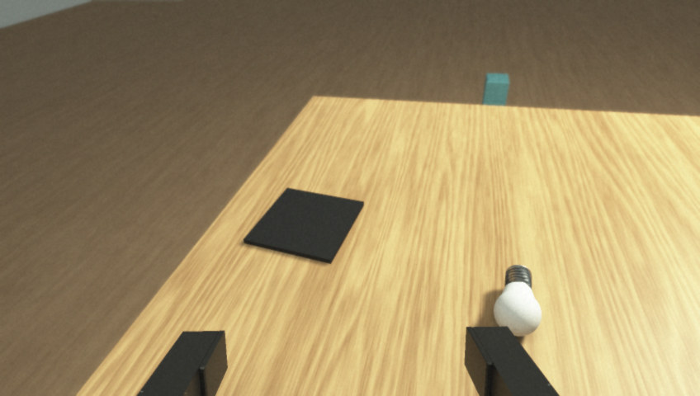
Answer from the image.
the bulb distance (gripper tips) - 9.6 cm
the tile lateral side vs the fingertips - left
point 268,324 L-R distance from jaws - 4.2 cm to the left
the tile depth along approach from the jaw tips - 13.7 cm
